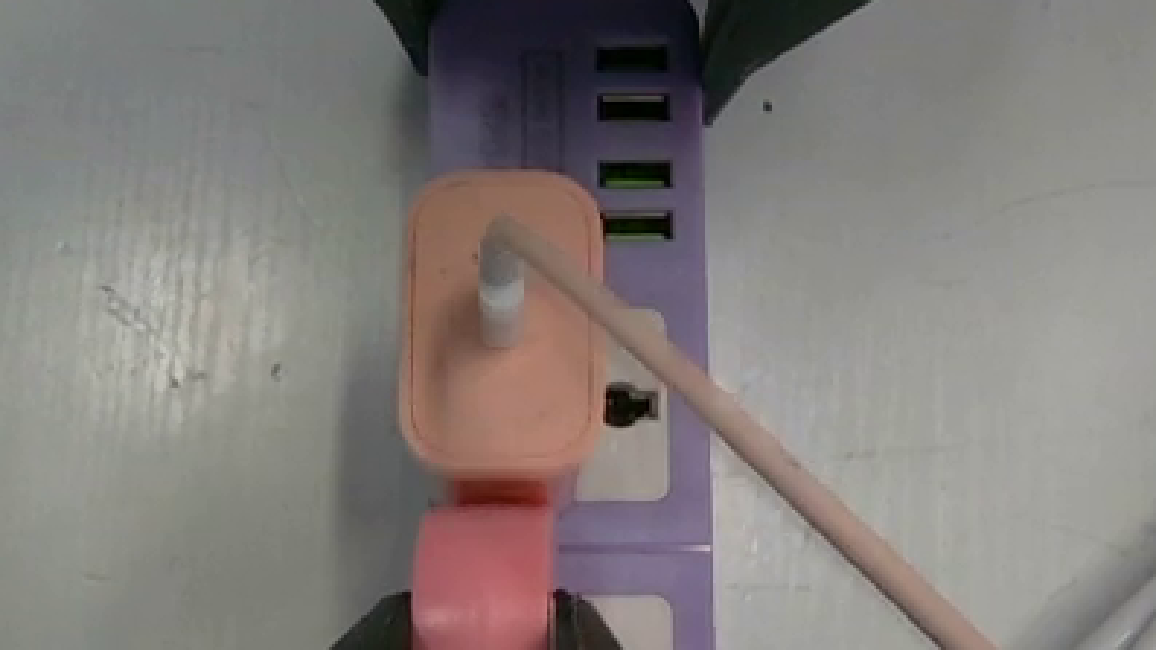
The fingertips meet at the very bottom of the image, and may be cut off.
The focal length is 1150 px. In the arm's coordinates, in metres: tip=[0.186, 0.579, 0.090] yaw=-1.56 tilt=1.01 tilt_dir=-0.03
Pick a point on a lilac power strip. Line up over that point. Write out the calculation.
Lilac power strip: at (554, 77)
Going straight down, the gripper lands at: (483, 623)
Offset right in the picture ≈ 0.013 m
Offset up in the picture ≈ 0.097 m
Picture right, in the arm's axes = (cos(yaw), sin(yaw)) = (cos(-1.56), sin(-1.56)) = (0.011, -1.000)
Picture up, in the arm's axes = (-sin(yaw), cos(yaw)) = (1.000, 0.011)
Move = offset right · picture right + offset up · picture up = 0.013 · (0.011, -1.000) + 0.097 · (1.000, 0.011) = (0.097, -0.012) m
Target = tip + move = (0.186, 0.579) + (0.097, -0.012) = (0.283, 0.567) m
Length of the move = √(0.097² + (-0.012)²) = 0.098 m
Lined up to begin with (within 0.02 m)? 0.098 ≥ 0.02, so no
